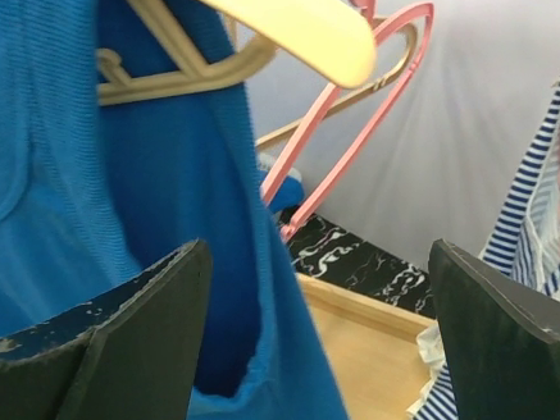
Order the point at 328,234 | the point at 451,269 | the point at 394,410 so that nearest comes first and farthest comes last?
1. the point at 451,269
2. the point at 394,410
3. the point at 328,234

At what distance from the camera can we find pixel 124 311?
0.312ft

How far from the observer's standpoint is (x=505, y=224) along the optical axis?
0.508m

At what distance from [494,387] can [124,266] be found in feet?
0.443

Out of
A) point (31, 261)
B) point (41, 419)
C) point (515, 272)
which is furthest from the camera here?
point (515, 272)

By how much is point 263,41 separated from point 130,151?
7.0cm

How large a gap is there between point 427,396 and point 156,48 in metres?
0.608

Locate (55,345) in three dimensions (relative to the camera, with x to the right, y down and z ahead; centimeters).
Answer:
(-3.3, 2.0, 7.8)

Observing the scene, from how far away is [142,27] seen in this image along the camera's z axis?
0.160m

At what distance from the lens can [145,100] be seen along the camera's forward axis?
18.0 centimetres

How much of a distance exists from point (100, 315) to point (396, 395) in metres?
0.658

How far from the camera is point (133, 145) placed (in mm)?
190

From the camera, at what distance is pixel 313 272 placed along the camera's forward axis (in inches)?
34.27

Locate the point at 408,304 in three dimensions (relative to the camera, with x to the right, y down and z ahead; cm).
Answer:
(20.9, 15.3, 81.1)

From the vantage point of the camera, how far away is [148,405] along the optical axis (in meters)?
0.103

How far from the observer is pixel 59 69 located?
14.8 cm

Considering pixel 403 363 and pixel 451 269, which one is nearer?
pixel 451 269

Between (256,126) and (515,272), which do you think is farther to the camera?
(256,126)

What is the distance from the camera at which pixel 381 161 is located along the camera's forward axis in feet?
2.658

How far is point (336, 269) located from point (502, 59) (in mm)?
442

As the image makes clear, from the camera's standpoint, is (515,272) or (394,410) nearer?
(515,272)

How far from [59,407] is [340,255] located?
2.765 ft

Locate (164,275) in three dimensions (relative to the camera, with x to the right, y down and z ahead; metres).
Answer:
(-0.026, 0.015, 0.116)
